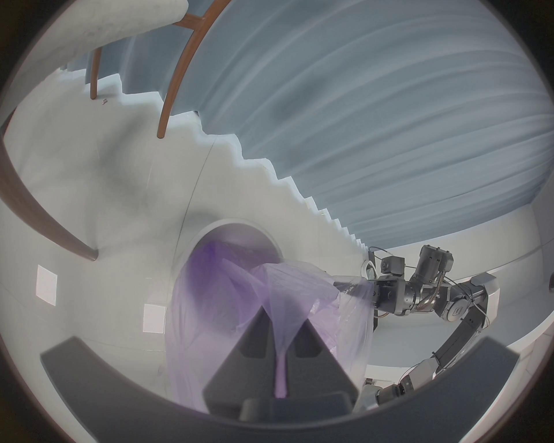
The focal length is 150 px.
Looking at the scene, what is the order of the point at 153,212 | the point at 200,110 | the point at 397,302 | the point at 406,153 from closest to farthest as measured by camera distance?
the point at 397,302 < the point at 153,212 < the point at 200,110 < the point at 406,153

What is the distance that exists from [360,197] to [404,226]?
0.732 m

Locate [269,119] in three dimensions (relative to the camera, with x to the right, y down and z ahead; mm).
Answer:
(-24, -359, 461)

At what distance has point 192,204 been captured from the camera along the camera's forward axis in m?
0.450

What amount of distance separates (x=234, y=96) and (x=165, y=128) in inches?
9.46

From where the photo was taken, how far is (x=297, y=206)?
86.8cm

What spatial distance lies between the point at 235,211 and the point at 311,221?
529 mm

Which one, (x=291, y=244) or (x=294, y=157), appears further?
(x=291, y=244)

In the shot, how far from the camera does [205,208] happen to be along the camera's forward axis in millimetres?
483

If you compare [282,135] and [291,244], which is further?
[291,244]

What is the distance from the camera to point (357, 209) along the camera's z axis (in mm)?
977

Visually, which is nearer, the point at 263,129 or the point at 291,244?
the point at 263,129

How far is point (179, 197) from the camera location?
42.1cm

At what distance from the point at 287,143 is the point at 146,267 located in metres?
0.667

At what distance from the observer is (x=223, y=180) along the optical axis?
56.4cm

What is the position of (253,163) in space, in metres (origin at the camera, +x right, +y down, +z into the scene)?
(-0.115, -0.288, 0.700)

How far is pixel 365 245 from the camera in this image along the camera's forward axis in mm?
1592

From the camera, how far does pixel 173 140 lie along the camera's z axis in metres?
0.432

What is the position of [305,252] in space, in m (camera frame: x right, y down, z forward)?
(0.166, 0.174, 0.831)

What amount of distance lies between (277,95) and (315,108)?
14.2cm

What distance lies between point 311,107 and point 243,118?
0.866 feet

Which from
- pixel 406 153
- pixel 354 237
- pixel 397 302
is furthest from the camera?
pixel 354 237

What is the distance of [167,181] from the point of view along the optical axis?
15.67 inches
